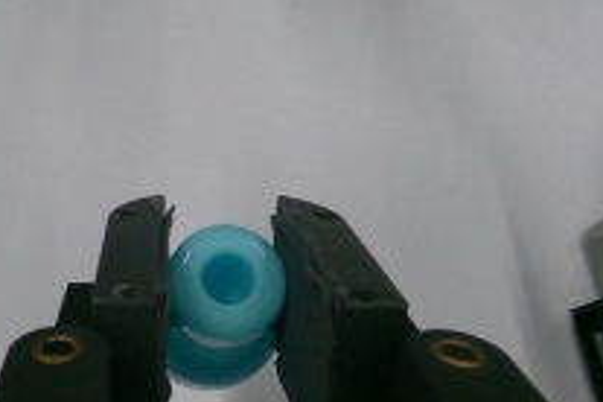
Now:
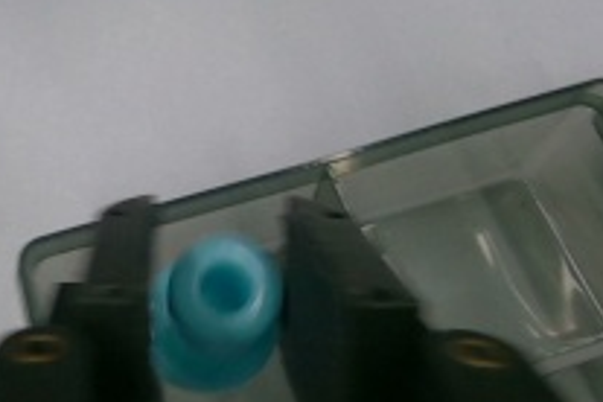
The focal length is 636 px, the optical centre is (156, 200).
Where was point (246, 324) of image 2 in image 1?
moved
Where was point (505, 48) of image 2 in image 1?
out of view
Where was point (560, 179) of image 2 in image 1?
out of view
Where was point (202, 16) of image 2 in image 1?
out of view
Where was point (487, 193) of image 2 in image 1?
out of view
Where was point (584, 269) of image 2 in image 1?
out of view
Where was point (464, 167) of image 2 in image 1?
out of view
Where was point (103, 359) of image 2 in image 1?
on the gripper
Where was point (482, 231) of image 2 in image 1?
out of view
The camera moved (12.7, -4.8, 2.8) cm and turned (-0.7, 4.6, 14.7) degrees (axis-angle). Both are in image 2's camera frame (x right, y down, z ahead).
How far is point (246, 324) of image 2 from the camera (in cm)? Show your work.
Same point in image 1: it moved, so can't triangulate
Depth by eye ≈ 8.7 cm
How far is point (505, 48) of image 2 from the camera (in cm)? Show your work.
Same point in image 1: out of view, so can't triangulate
Depth by eye ≈ 18.6 cm
